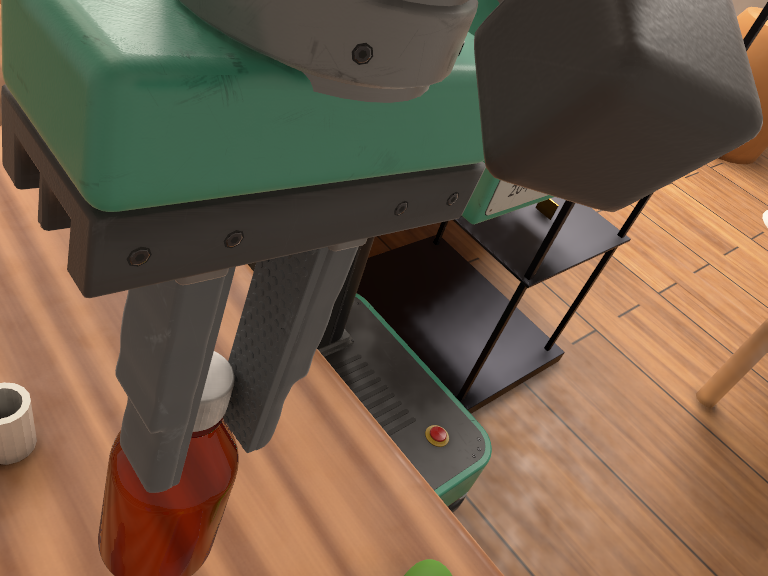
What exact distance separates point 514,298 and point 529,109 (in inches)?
52.83

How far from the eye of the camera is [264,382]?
0.716 ft

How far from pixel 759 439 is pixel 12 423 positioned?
1968mm

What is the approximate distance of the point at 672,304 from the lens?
2240mm

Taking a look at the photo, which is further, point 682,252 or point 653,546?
point 682,252

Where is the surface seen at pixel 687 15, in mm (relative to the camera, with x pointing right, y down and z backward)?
(33, -29, -71)

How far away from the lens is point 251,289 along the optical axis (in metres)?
0.21

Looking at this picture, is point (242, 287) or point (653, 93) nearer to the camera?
point (653, 93)

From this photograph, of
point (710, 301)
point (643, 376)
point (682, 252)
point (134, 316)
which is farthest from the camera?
point (682, 252)

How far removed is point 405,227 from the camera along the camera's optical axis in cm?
18.0

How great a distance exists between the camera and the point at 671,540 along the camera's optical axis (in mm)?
1540

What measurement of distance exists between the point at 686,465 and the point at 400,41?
185.9 centimetres

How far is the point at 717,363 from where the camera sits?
207.1cm

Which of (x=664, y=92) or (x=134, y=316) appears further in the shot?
(x=134, y=316)

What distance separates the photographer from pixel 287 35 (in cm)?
11.5

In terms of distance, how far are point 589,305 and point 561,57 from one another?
214.1cm

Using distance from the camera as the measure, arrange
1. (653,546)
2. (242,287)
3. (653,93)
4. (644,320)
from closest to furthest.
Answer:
(653,93) < (242,287) < (653,546) < (644,320)

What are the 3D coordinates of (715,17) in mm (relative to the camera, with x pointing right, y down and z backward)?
(38, -31, -75)

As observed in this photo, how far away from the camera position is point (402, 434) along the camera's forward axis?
124.0cm

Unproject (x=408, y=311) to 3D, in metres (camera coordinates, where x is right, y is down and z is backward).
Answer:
(0.067, 0.065, -1.807)

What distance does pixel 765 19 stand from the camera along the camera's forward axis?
1215 mm

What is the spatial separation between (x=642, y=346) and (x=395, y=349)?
3.297ft

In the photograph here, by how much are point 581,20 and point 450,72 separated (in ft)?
0.25
